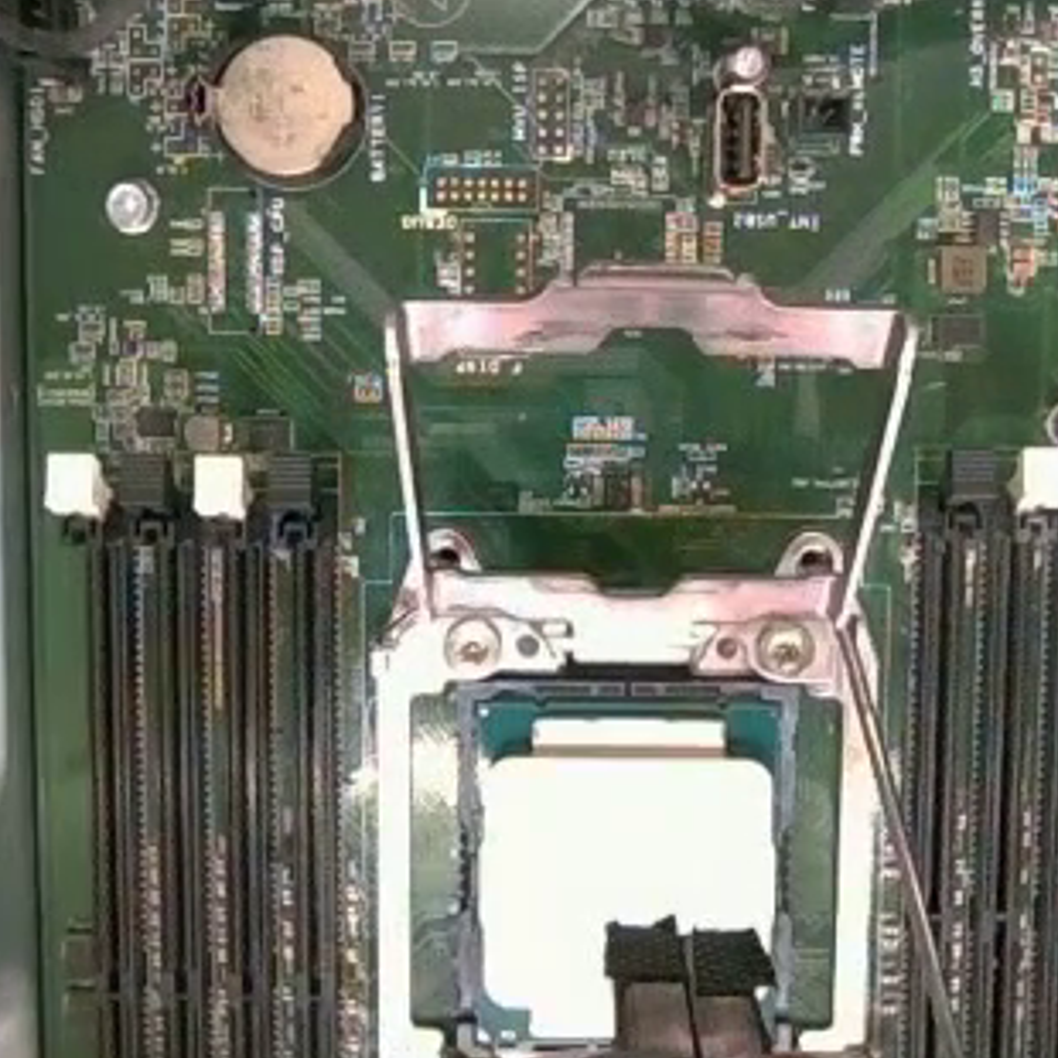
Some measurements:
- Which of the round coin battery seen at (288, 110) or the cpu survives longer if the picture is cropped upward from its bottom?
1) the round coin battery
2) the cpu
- 1
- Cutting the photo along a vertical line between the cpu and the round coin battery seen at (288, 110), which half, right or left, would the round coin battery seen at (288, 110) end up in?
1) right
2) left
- 2
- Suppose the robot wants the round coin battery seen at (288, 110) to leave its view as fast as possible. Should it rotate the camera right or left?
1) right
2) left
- 1
